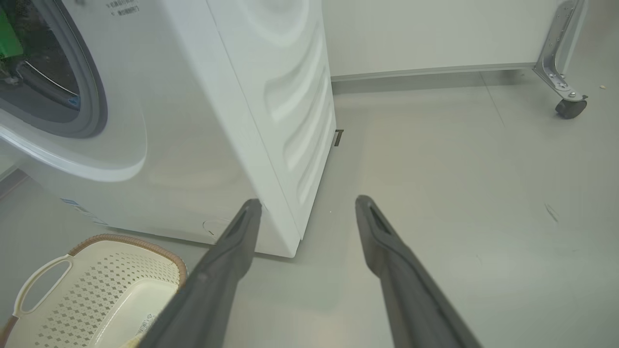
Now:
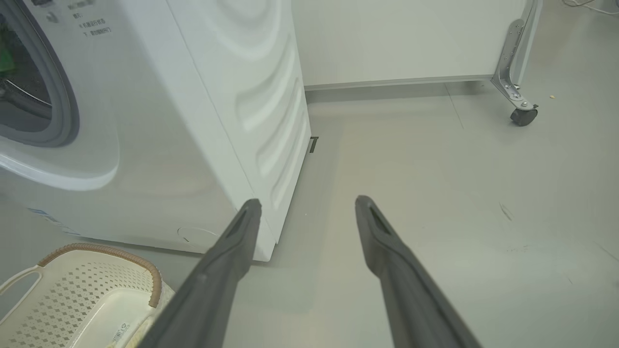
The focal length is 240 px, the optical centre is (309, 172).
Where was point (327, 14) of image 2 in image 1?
[355, 0]
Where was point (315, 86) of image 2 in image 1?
[341, 76]
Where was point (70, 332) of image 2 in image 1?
[99, 320]
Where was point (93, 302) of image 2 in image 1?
[120, 292]
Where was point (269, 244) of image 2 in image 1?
[294, 240]
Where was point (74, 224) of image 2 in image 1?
[104, 214]
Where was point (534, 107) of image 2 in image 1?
[583, 98]
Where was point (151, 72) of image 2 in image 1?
[179, 55]
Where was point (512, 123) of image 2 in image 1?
[558, 115]
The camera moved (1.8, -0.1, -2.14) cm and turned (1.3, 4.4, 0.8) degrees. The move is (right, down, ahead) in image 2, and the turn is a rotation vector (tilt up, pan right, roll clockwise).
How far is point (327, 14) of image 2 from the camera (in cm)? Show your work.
Same point in image 1: (355, 0)
Lens distortion: small
Without the rotation = (355, 0) rotated by (-1.3, -4.4, -0.8) degrees = (333, 9)
Disparity in x = 333 − 327 = 6 px, too small to triangulate
Depth ≈ 71.9 cm
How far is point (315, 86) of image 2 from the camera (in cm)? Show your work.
Same point in image 1: (341, 76)
Lens distortion: small
Without the rotation = (341, 76) rotated by (-1.3, -4.4, -0.8) degrees = (321, 83)
Disparity in x = 321 − 315 = 6 px, too small to triangulate
Depth ≈ 88.5 cm
